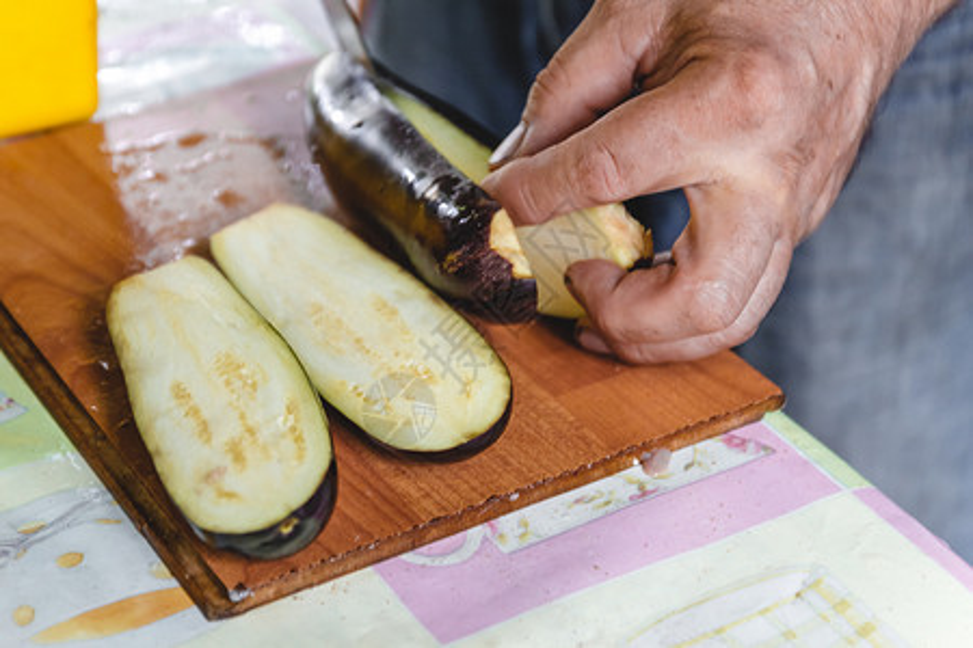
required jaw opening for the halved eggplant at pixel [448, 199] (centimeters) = 5.7
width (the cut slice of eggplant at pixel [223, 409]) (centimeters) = 6.6
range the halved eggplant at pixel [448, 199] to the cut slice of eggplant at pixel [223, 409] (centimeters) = 14.8
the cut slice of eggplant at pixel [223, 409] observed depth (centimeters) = 68.1
